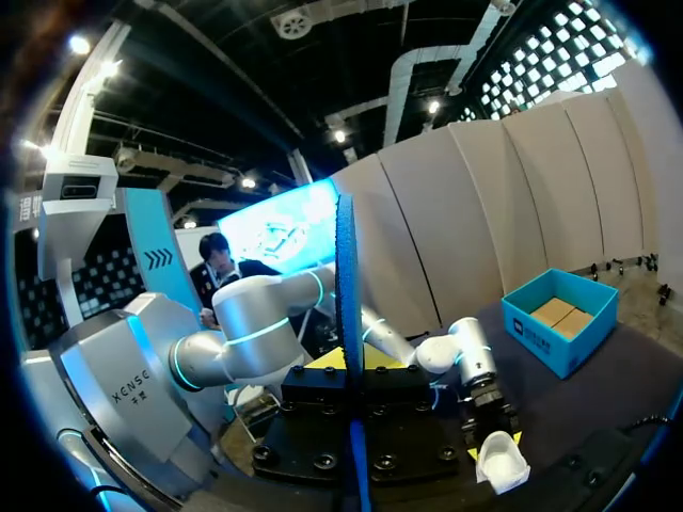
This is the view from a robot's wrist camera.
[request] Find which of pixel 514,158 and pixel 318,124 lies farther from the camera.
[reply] pixel 318,124
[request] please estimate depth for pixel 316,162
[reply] 18.5 feet
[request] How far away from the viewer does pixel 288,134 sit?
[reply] 16.1 feet
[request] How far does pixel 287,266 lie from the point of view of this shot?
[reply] 5.8 feet
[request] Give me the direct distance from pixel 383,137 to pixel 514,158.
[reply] 15.0 feet
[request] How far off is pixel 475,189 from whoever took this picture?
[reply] 5.3 feet
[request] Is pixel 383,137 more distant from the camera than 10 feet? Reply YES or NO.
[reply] YES
